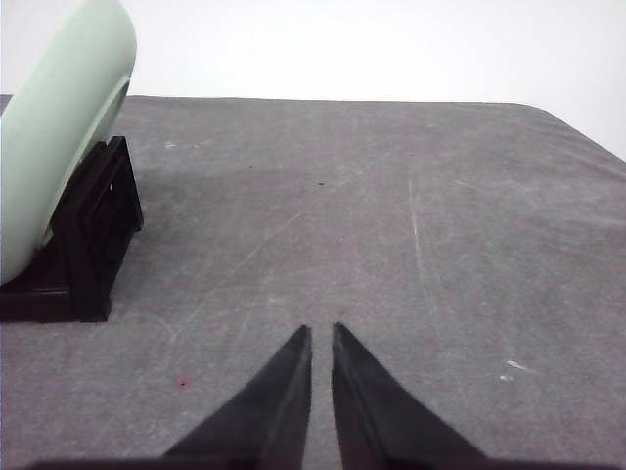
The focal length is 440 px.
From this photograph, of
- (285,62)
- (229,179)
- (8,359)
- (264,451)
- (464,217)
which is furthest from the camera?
(285,62)

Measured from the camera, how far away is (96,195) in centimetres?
27.9

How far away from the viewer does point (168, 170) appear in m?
0.467

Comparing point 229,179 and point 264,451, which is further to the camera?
point 229,179

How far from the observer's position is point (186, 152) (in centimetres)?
51.1

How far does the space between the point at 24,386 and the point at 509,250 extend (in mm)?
349

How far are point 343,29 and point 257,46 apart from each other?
128mm

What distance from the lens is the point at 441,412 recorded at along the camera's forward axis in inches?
9.39

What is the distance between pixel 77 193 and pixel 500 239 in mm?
323

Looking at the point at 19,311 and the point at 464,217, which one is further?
the point at 464,217

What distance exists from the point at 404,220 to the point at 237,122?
303mm

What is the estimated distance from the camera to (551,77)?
69.9 cm

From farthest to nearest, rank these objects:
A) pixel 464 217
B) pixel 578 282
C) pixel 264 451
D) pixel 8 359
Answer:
pixel 464 217
pixel 578 282
pixel 8 359
pixel 264 451

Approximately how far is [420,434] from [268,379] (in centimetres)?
3.3

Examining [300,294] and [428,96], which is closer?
[300,294]

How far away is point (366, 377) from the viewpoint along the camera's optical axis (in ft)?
0.302

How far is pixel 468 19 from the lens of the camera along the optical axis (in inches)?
25.52

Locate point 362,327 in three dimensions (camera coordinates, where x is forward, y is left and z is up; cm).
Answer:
(28.8, -2.7, -6.1)

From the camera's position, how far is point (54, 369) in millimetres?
251

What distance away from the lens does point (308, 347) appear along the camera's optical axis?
110 millimetres

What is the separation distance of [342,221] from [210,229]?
11.6 cm

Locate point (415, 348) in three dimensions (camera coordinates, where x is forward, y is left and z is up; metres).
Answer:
(0.276, -0.058, -0.071)

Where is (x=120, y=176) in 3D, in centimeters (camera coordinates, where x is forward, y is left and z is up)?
(32.9, 14.8, 4.2)
